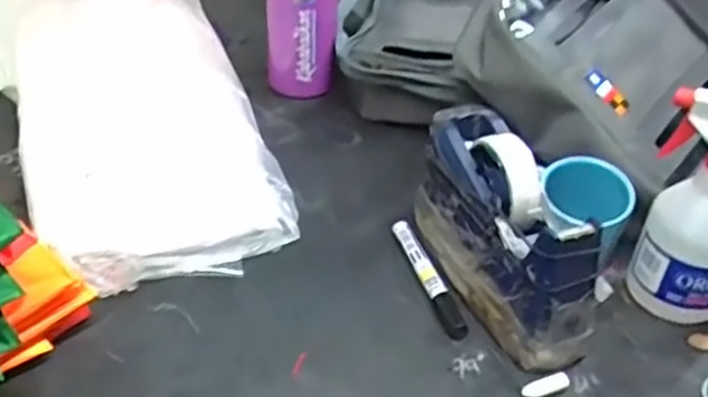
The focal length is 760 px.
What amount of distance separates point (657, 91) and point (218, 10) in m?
0.618

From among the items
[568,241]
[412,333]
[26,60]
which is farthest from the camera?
[26,60]

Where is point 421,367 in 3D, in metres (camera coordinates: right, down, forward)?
(0.050, 0.126, 0.566)

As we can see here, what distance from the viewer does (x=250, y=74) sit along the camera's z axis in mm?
910

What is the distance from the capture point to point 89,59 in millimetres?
871

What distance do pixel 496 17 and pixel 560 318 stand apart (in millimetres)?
276

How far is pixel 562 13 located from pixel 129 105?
462 millimetres

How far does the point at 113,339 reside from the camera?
1.898 feet

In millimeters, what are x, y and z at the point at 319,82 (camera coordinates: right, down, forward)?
(-39, -130, 851)

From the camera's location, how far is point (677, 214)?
575 mm

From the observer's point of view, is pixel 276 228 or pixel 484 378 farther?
pixel 276 228

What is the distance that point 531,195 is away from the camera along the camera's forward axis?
0.584 m

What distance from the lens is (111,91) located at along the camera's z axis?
84.3 cm

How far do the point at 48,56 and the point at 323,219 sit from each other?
1.283 ft

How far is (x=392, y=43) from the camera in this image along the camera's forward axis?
81.8 cm

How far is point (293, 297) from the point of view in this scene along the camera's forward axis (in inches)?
24.67

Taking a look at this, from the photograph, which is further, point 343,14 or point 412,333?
point 343,14

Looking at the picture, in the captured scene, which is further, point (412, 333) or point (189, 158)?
point (189, 158)

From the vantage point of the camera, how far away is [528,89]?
2.174 ft

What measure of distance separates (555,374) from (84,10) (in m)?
0.690

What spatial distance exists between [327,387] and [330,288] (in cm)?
10.6

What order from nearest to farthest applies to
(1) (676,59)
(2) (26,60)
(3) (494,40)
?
(3) (494,40) < (1) (676,59) < (2) (26,60)

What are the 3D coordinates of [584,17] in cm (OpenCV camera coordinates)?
(22.6, -17.8, 74.4)
